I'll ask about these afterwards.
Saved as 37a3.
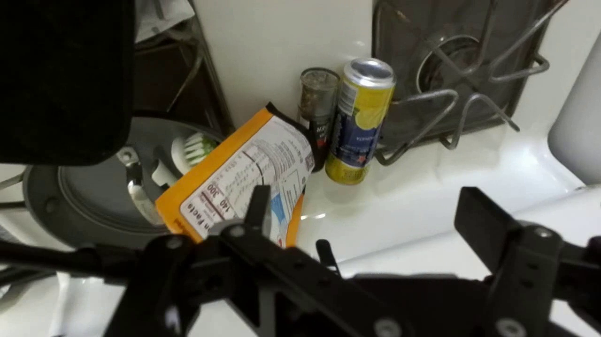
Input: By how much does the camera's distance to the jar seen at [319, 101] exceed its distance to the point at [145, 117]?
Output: 0.057 metres
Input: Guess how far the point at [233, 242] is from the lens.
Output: 0.109 metres
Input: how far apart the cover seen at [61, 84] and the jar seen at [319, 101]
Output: 0.236 metres
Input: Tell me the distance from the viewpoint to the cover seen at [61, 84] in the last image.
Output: 0.173 metres
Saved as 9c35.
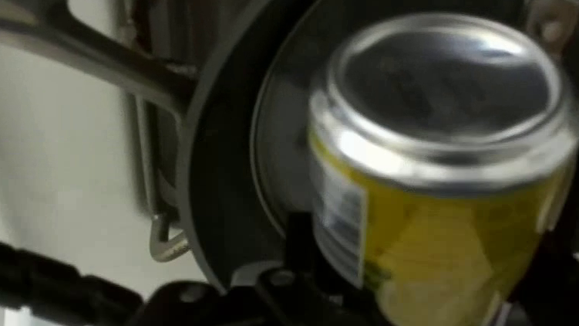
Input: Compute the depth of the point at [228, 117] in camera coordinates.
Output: 0.167 metres
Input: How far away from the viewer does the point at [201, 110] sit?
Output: 0.155 metres
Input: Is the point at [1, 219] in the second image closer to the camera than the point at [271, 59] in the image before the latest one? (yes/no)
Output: Yes
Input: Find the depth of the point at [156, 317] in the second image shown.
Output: 0.103 metres
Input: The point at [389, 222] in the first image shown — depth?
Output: 0.553 metres
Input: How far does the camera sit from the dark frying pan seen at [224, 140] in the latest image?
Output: 0.171 metres
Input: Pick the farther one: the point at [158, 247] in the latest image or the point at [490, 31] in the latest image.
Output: The point at [158, 247] in the latest image
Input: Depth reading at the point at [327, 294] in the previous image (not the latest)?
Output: 0.080 metres
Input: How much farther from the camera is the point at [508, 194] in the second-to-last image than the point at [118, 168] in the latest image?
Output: 0.296 metres
